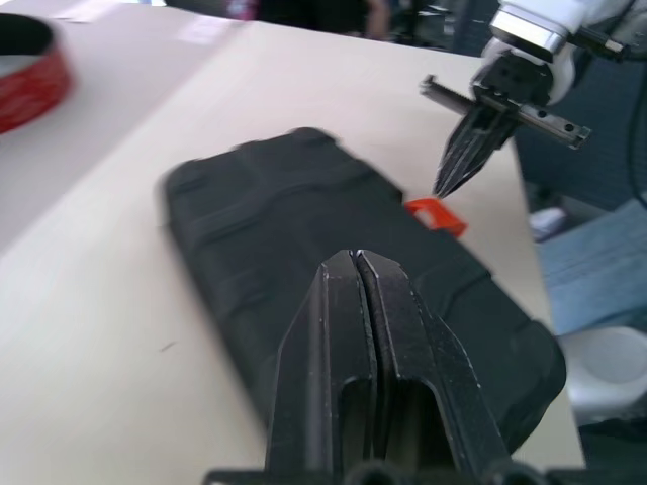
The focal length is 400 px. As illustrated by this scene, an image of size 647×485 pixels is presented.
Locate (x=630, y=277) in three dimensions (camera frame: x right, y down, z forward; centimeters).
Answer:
(52.2, 5.7, 67.0)

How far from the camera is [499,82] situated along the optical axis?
0.269m

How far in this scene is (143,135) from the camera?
1.231ft

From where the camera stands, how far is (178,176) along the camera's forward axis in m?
0.274

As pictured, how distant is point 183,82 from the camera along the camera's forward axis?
0.454 meters

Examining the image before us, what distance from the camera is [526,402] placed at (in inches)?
7.16

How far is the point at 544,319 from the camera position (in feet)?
0.885

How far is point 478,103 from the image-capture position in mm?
281

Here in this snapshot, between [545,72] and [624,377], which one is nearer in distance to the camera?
[545,72]

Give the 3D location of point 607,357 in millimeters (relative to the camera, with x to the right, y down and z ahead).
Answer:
(275, 110, 381)

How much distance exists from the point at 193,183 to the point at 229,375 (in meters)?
0.129

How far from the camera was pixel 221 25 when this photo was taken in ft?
1.898

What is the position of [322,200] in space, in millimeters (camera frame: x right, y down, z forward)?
(0, -28, 261)

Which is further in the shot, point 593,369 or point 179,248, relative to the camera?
point 593,369

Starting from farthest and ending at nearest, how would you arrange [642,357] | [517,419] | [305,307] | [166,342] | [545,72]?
[642,357] > [545,72] > [166,342] > [517,419] > [305,307]

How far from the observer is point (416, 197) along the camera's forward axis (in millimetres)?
322

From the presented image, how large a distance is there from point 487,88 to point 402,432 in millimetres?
270

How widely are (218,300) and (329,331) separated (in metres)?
0.159

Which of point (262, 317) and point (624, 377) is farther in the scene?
point (624, 377)

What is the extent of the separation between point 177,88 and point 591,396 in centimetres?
53.6

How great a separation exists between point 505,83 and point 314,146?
13.9 centimetres

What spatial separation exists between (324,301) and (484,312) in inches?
6.51

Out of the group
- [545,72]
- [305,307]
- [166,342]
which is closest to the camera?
[305,307]
